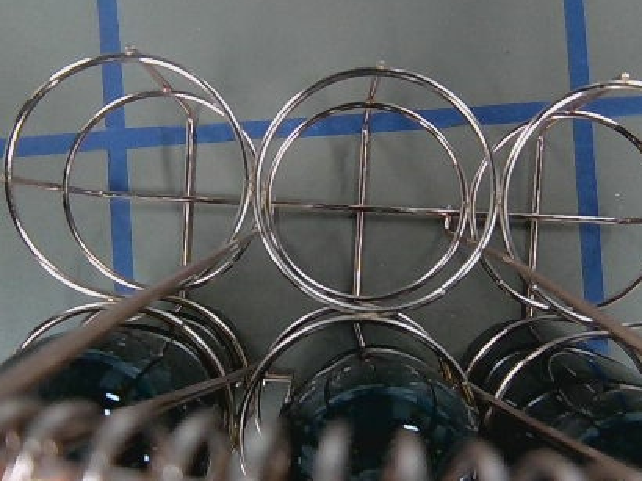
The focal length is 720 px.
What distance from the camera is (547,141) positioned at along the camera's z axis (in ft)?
1.20

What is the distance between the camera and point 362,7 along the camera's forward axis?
36.7 centimetres

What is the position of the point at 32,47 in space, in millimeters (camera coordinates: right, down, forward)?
(-145, -97, 370)

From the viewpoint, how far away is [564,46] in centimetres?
36.5

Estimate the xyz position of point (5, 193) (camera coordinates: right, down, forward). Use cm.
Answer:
(-15.9, -2.4, 36.9)

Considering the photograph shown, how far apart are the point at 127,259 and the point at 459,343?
0.567 feet

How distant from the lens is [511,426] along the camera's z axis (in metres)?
0.25

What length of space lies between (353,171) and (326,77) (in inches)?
1.91

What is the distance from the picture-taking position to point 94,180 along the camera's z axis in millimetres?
368

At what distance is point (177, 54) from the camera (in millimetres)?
369

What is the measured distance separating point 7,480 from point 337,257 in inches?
10.70

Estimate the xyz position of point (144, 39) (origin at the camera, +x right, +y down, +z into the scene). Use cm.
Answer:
(-8.9, -10.1, 36.9)

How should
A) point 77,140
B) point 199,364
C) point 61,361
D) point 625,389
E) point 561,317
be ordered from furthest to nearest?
1. point 561,317
2. point 77,140
3. point 199,364
4. point 625,389
5. point 61,361

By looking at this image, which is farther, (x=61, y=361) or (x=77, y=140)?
(x=77, y=140)

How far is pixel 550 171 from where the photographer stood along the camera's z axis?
0.36m

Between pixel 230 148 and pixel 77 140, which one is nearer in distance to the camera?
pixel 77 140

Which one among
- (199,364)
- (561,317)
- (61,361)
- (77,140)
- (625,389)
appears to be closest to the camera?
(61,361)

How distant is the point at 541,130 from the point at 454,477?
0.23 m

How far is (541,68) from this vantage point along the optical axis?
365 millimetres

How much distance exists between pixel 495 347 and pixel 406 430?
0.471ft

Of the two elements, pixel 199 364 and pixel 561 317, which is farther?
pixel 561 317

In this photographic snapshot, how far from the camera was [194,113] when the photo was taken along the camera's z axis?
0.37 metres

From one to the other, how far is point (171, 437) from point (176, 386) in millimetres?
27
